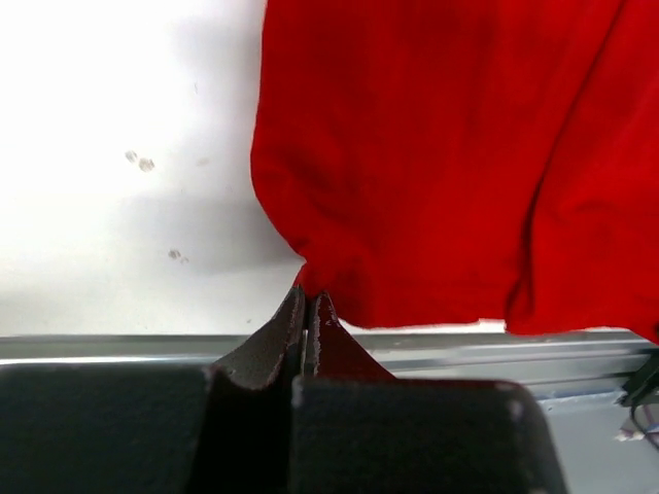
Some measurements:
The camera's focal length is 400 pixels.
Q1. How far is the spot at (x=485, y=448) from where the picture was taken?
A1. Roughly 3.0 centimetres from the viewpoint.

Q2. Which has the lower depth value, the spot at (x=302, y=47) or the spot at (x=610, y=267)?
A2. The spot at (x=302, y=47).

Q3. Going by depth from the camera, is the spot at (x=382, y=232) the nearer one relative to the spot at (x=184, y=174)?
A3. No.

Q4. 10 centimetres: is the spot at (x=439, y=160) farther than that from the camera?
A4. Yes.

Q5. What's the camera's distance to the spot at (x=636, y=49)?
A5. Around 16.1 centimetres.

